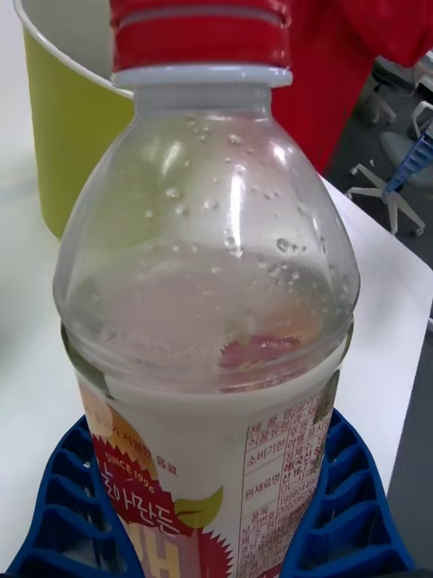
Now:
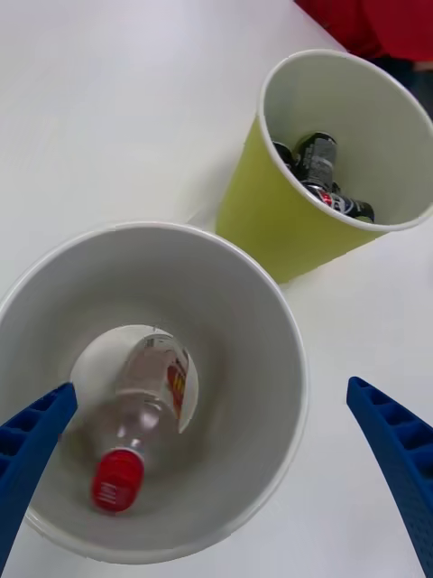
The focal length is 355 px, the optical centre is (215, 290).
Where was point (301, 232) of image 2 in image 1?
[77, 126]
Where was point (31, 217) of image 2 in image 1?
out of view
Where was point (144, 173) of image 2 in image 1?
out of view
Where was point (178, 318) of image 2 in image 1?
out of view
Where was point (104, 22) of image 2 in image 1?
out of view
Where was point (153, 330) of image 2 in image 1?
out of view
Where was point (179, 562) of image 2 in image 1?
out of view
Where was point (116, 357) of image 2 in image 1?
out of view
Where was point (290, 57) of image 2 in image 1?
out of view
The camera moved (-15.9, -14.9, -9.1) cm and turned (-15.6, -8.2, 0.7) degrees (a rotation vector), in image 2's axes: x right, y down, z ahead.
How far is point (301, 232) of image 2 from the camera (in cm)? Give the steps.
Match in image 1: (77, 126)
Lens distortion: small
Corrected for the turn = (77, 126) rotated by (15.6, 8.2, -0.7) degrees = (111, 3)
Disparity in y = 3 − 232 = -229 px
Pixels from centre = 3 − 290 = -287 px
Depth = (focal length × move down − pixels from centre × move ahead) ÷ disparity = (355 × (-14.9) − (-287) × (-9.1)) ÷ (-229) = (-5289.5 − 2611.7) ÷ (-229) = -7901.2 ÷ (-229) = 34.5 cm
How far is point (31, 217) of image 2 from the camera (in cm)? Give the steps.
Match in image 1: out of view, so can't triangulate
Estimated depth ≈ 46.3 cm
